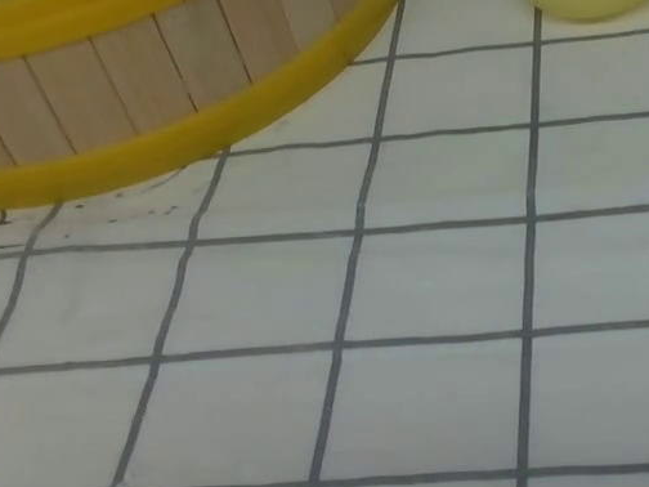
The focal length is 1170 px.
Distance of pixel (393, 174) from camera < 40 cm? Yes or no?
yes
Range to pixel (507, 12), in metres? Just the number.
0.384
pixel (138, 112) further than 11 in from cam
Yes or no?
yes
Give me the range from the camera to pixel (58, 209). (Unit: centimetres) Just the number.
37.8
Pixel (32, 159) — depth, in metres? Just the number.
0.358
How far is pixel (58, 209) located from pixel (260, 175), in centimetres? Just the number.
6.5
